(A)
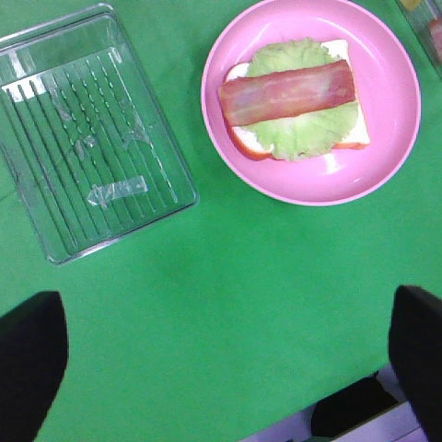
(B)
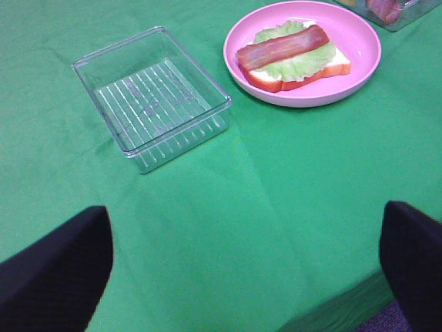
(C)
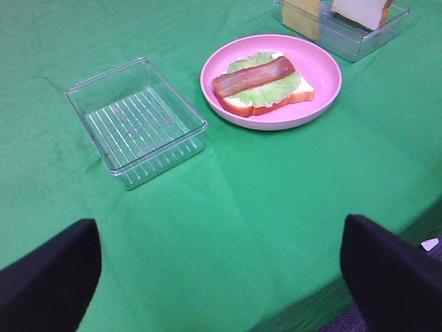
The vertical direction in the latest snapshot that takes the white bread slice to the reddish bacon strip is down.
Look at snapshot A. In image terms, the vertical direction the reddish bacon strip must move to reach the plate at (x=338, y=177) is down.
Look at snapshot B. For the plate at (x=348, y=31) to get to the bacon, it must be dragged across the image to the left.
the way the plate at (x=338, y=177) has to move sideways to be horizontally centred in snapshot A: left.
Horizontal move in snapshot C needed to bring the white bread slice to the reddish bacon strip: left.
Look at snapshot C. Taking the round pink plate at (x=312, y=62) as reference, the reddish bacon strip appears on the left side in the photo.
